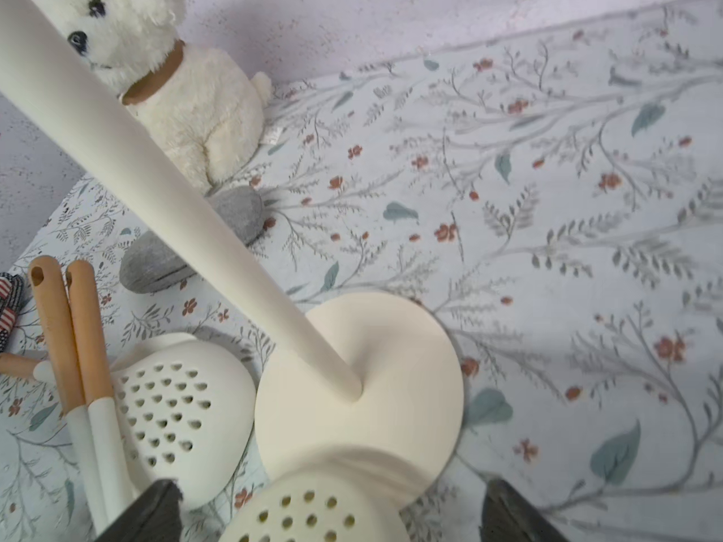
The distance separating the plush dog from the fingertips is 396mm.
